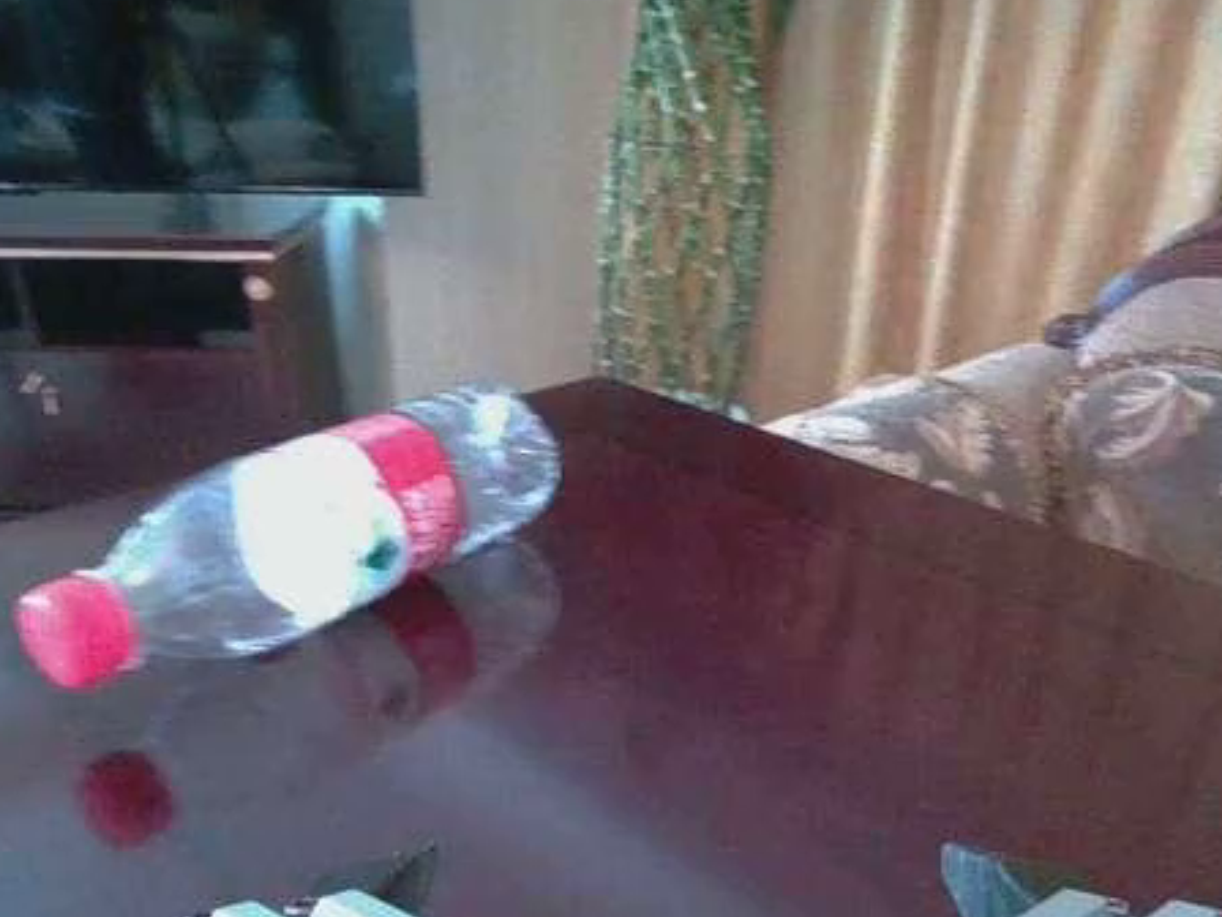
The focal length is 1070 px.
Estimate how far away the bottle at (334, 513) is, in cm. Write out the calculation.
Actual size: about 20.3 cm
Edges: (35, 661), (534, 415)
Size in pixels = sqrt((534 - 35)^2 + (661 - 415)^2) = 556 px
Depth = focal length * actual size / size in pixels = 1070 * 20.3 / 556 = 39.1 cm
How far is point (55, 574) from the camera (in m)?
0.417
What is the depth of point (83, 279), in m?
2.025
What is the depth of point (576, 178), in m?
2.682
